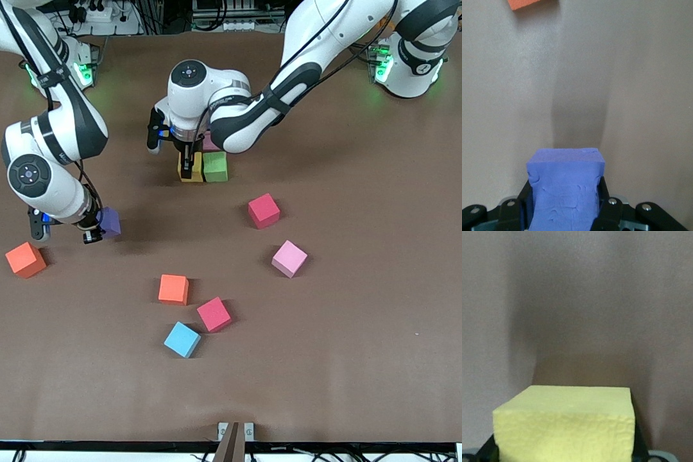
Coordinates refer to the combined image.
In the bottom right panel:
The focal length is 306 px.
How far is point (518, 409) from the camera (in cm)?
12.2
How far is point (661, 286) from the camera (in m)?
0.180
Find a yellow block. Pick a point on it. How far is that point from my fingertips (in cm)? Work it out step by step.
Where the fingertips would meet: at (570, 443), depth ≈ 16.4 cm
Yellow block: at (566, 451), depth ≈ 12.0 cm
Forward = object depth - fingertip depth = 12.0 - 16.4 = -4.4 cm
Right of the fingertips ≈ 0.1 cm
Down from the fingertips ≈ -1.4 cm
Distance = √(forward² + right² + down²) = √((-4.4)² + 0.1² + (-1.4)²) = 4.6 cm
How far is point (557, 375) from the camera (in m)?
0.185
